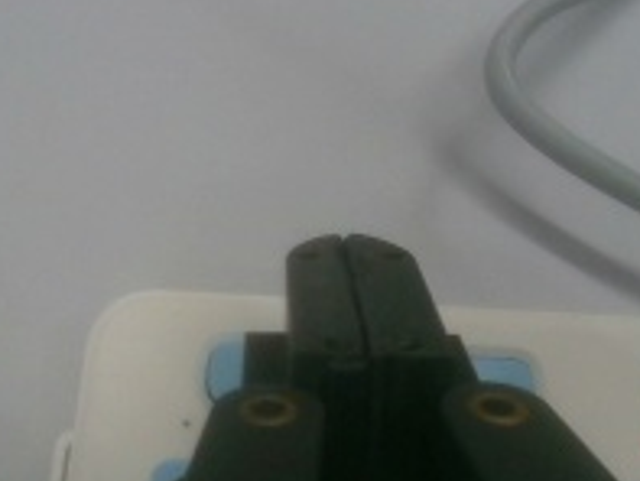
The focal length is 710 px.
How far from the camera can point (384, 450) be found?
8.0 centimetres

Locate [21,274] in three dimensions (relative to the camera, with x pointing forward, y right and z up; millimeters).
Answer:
(161, -70, -8)

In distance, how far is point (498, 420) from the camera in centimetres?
7.1

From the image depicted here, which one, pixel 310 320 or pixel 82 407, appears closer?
pixel 310 320

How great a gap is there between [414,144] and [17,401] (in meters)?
0.113

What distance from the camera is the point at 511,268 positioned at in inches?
6.82

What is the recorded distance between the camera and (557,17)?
7.98 inches

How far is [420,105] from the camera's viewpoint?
7.38 inches

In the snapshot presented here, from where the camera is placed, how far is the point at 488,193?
18.0 cm

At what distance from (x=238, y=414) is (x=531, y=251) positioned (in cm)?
12.0

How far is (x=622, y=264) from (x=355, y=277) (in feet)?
0.351

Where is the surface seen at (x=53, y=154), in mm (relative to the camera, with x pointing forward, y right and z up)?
(173, -67, 22)

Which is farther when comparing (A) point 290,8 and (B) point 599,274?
(A) point 290,8

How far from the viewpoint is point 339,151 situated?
18.1 centimetres

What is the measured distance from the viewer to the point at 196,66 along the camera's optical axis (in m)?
0.186

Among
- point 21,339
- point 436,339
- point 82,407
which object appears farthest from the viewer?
point 21,339

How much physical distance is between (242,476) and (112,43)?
152 mm

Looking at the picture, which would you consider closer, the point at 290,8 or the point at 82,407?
the point at 82,407

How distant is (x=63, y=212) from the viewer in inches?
6.59

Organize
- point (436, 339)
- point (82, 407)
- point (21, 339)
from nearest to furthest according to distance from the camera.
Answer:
point (436, 339), point (82, 407), point (21, 339)

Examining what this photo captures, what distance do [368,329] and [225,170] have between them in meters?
0.100

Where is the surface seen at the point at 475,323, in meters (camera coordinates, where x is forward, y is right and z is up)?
(0.136, 0.030, -0.016)
